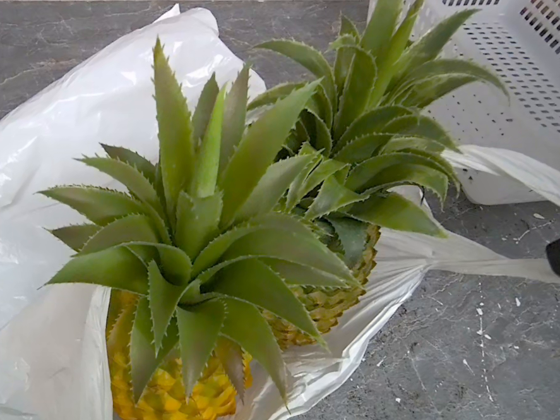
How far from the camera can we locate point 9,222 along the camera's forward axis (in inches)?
10.21

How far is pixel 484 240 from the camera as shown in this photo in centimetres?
44.6

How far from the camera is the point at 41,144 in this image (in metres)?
0.273

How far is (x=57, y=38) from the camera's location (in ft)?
1.531

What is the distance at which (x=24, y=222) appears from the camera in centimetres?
26.4

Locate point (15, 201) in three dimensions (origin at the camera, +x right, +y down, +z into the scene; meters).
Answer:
(-0.185, -0.008, 0.264)

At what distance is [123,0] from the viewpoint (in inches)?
21.05

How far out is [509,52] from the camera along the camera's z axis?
62.9 cm

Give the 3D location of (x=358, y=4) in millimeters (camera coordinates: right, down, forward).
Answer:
(89, -249, 644)

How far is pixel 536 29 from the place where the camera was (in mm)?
642

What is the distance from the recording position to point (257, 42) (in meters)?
0.550

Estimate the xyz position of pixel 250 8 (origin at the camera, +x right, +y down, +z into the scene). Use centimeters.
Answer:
(-4.5, -23.8, 58.1)
